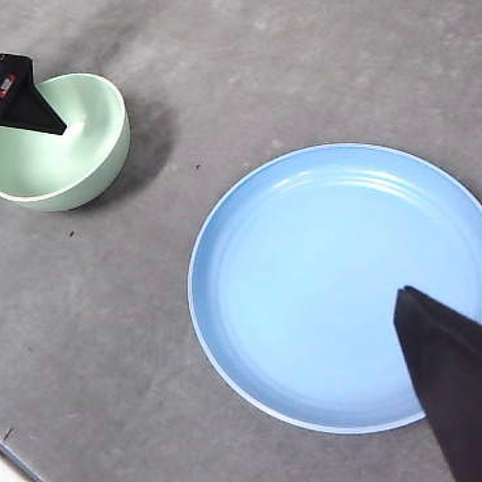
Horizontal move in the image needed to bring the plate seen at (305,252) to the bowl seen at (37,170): left.
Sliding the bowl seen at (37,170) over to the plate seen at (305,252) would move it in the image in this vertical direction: down.
